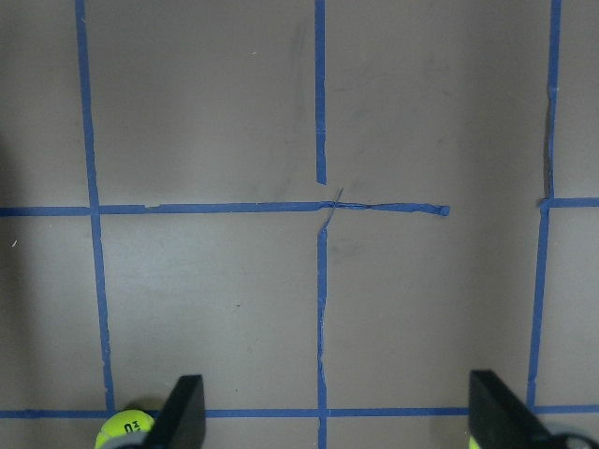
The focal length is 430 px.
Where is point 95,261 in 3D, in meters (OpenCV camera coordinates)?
(-0.222, 0.038, 0.472)

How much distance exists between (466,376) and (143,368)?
36.1 cm

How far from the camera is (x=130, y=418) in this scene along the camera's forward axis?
456mm

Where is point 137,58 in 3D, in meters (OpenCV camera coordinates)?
(-0.167, -0.172, 0.444)

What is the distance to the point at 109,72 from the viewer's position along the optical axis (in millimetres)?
446

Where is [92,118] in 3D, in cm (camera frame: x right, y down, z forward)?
(-21.7, -11.3, 45.2)

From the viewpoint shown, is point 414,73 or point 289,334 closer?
point 414,73

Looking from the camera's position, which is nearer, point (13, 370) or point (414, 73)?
point (414, 73)

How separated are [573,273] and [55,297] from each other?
1.855 feet

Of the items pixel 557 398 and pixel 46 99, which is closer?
pixel 46 99

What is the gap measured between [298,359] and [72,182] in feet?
1.016

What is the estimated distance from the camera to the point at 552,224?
461 millimetres

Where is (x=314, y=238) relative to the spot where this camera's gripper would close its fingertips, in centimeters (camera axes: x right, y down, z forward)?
(0.3, -4.5, 30.5)

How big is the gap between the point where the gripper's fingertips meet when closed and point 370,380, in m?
0.352

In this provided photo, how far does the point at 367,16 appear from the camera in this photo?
1.429 ft

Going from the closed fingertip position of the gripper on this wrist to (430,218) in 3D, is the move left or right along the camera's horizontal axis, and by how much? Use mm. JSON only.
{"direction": "right", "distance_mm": 126}

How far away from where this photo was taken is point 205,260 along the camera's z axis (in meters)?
0.470

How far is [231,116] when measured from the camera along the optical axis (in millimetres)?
450

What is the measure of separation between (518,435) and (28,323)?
0.518 m

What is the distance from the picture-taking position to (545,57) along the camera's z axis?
0.439 metres

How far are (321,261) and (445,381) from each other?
0.639 ft

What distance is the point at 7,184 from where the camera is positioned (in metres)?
0.462

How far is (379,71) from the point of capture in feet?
1.452

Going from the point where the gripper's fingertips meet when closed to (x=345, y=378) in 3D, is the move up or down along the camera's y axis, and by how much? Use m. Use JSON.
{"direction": "down", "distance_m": 0.113}

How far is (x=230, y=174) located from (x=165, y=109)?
0.094 metres
